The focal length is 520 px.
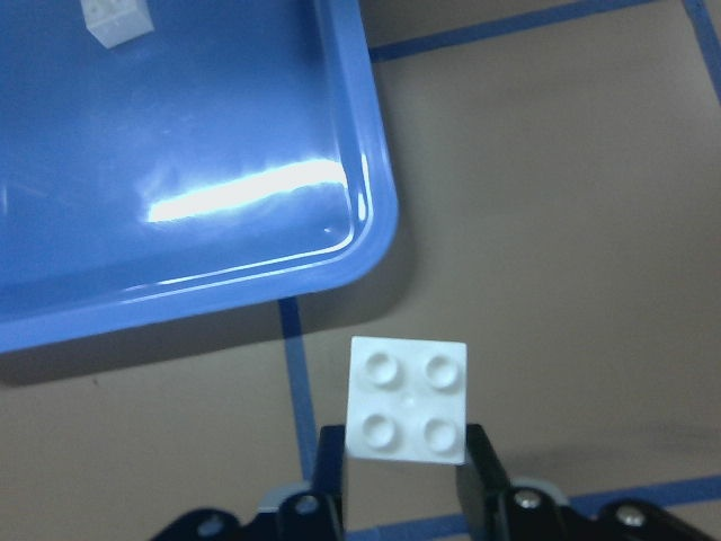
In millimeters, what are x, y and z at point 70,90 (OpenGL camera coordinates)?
(-177, 109, -316)

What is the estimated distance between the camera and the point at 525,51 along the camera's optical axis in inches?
11.12

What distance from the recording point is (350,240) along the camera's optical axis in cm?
26.7

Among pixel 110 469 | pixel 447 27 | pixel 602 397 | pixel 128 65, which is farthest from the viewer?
pixel 128 65

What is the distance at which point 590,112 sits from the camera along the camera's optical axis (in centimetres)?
27.0

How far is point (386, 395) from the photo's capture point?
14.5 centimetres

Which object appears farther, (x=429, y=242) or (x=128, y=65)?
(x=128, y=65)

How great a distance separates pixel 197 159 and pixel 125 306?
0.09 m

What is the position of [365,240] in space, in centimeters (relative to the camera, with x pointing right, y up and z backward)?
(0.1, 1.4, -24.2)

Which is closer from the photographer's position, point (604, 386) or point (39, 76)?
point (604, 386)

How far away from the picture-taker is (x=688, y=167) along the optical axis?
25.7cm

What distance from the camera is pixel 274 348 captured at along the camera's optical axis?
0.878 feet

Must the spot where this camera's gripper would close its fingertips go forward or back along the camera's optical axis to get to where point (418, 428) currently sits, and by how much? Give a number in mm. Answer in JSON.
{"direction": "back", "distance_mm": 18}

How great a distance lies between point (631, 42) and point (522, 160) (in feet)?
0.29

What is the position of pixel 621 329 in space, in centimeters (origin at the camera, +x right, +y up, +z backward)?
(12.2, -2.8, -24.7)

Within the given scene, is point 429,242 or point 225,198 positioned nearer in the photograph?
point 429,242

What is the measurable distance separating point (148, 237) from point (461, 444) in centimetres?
21.7

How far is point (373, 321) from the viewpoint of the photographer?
0.26 metres

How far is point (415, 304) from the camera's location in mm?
262

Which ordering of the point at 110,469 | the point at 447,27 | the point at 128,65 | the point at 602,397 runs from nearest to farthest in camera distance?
the point at 602,397, the point at 110,469, the point at 447,27, the point at 128,65

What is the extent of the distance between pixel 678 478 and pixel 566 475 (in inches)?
1.89

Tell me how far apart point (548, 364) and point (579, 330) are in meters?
0.02

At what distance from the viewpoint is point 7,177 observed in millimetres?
310

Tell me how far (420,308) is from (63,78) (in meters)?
0.26

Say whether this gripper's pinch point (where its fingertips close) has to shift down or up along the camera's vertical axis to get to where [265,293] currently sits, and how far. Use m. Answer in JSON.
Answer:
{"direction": "up", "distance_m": 0.047}

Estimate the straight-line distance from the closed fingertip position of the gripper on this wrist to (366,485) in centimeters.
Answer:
9.9

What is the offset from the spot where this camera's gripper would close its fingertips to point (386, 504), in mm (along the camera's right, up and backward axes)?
(0, -52, -85)
